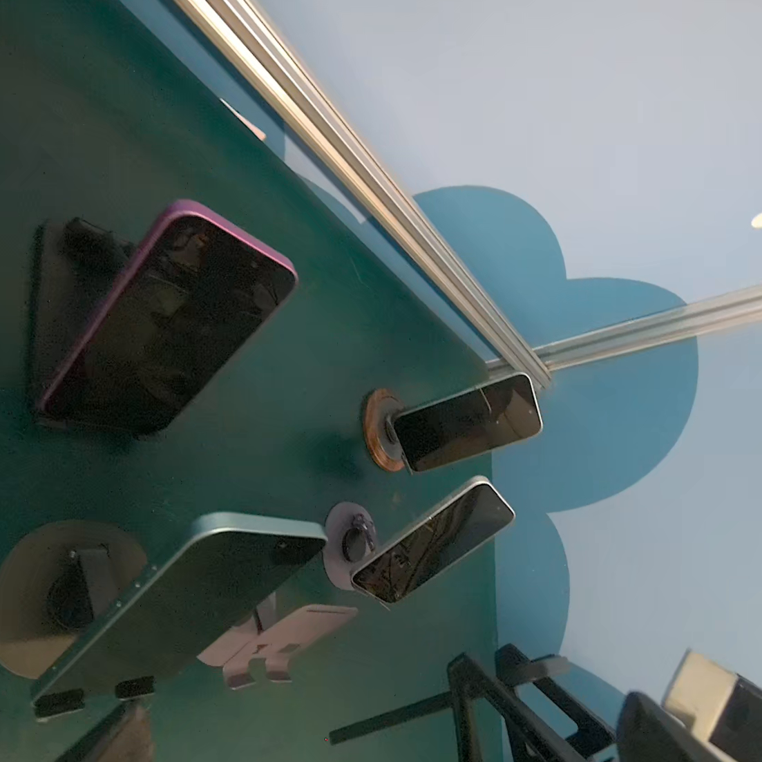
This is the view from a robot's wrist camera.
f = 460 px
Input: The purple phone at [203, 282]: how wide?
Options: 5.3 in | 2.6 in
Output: 2.6 in
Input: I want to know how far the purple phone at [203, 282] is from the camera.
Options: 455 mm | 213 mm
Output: 213 mm
